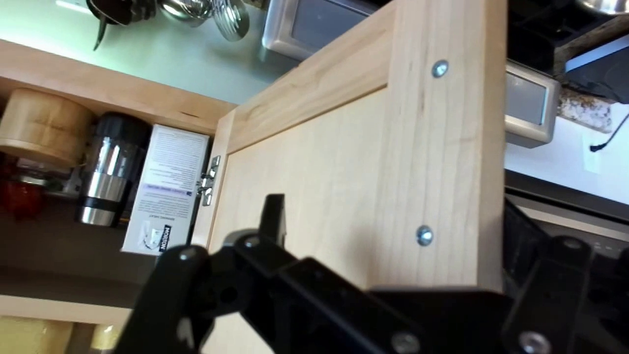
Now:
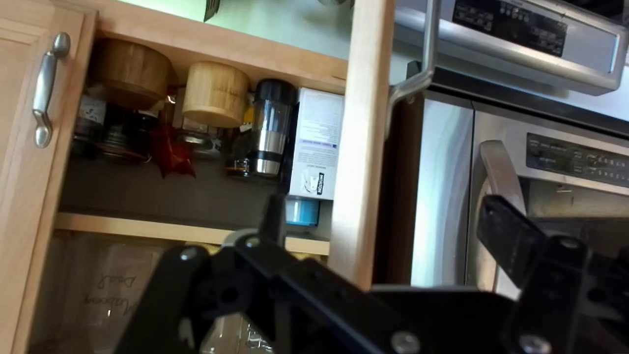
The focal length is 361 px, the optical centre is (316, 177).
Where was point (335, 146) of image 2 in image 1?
[190, 194]
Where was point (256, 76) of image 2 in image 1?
[96, 109]
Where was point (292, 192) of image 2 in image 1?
[125, 249]
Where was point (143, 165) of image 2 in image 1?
out of view
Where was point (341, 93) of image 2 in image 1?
[201, 132]
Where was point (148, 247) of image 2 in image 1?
out of view
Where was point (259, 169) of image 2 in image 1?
[85, 219]
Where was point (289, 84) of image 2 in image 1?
[138, 119]
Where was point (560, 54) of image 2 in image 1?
hidden
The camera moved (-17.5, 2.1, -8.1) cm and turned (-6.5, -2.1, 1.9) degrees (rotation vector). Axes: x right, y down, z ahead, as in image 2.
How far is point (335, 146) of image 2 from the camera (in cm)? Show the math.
In image 1: (190, 194)
Lens distortion: small
Without the rotation = (190, 194) rotated by (6.5, 2.1, -1.9) degrees = (205, 157)
Disparity in x = 205 − 335 = -130 px
Pixels from centre = 205 − 316 = -111 px
Depth = (focal length × move right − pixels from centre × move ahead) / disparity = (361 × (-17.5) − (-111) × (-8.1)) / (-130) = (-6317.5 − 899.1) / (-130) = -7216.6 / (-130) = 55.5 cm
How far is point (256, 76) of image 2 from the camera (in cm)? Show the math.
In image 1: (96, 109)
Lens distortion: small
Without the rotation = (96, 109) rotated by (6.5, 2.1, -1.9) degrees = (105, 75)
Disparity in x = 105 − 256 = -151 px
Pixels from centre = 105 − 316 = -211 px
Depth = (focal length × move right − pixels from centre × move ahead) / disparity = (361 × (-17.5) − (-211) × (-8.1)) / (-151) = (-6317.5 − 1709.1) / (-151) = -8026.6 / (-151) = 53.2 cm
